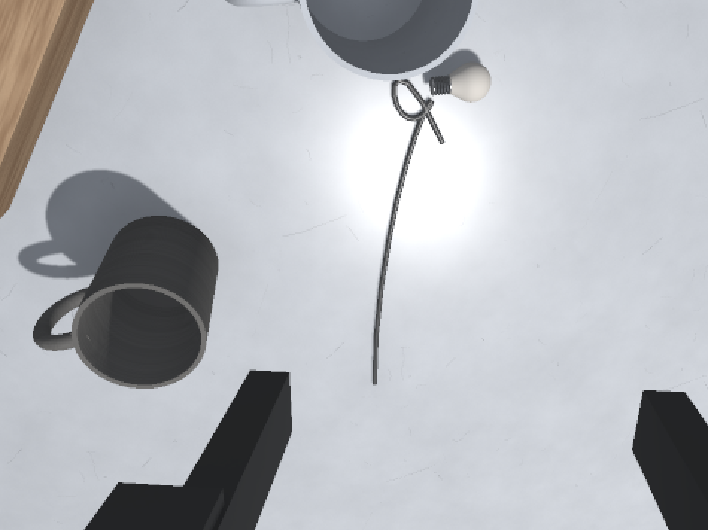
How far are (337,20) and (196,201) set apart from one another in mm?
153

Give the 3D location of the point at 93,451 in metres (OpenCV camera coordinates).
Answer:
(-0.215, 0.156, 0.534)

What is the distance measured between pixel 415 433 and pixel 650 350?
8.96 inches

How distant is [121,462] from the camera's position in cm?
54.3

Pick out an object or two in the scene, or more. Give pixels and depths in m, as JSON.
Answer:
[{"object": "bulb", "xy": [464, 82], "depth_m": 0.401}]

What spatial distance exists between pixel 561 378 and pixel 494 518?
0.183 m

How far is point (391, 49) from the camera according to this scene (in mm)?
364

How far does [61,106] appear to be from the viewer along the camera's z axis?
1.331 feet

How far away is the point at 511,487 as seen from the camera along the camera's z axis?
616 mm

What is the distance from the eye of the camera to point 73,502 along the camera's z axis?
1.830 feet

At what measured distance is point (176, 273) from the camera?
0.386 meters

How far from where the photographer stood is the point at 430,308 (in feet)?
1.656

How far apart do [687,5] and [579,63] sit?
0.080 m

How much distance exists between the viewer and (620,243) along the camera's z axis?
0.496 meters

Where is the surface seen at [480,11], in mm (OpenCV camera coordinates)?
(81, -162, 403)
